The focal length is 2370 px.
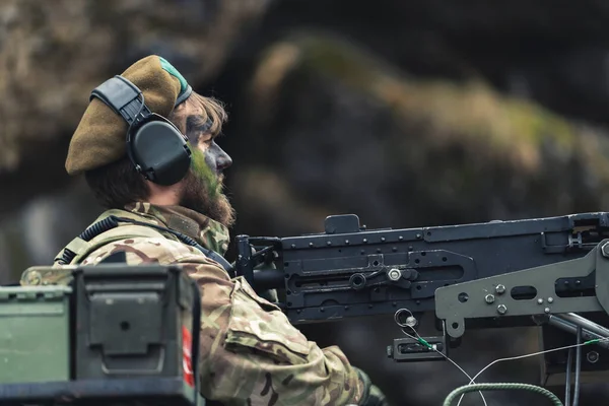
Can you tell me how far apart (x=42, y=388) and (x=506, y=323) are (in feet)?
10.7

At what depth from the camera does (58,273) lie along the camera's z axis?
21.1 ft

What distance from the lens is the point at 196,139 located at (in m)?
9.23

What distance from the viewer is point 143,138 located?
27.9 feet

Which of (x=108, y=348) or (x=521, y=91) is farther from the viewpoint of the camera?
(x=521, y=91)

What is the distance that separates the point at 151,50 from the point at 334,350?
488 inches

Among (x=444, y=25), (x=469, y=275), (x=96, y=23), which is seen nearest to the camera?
(x=469, y=275)

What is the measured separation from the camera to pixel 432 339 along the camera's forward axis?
28.2ft

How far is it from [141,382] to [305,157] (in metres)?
16.6

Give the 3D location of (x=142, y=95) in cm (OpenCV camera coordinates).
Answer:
(-60, -39, 873)

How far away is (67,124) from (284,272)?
11.6 metres

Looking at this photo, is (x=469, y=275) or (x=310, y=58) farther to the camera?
(x=310, y=58)

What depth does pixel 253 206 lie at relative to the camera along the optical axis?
73.2 feet

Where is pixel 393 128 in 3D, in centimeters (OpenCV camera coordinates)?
(83, -70, 2220)

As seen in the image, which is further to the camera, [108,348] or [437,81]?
[437,81]

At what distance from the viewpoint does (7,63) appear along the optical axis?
19922 mm

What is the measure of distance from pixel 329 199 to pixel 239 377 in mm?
14772

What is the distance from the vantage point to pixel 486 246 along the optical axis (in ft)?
29.8

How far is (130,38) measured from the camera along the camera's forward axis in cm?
2037

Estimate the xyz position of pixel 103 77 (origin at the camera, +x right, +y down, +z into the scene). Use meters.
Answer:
(-1.74, -1.09, 20.50)

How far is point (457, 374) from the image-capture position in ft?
70.6

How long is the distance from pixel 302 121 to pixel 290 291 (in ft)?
43.9

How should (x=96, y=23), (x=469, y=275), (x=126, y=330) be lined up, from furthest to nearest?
(x=96, y=23), (x=469, y=275), (x=126, y=330)
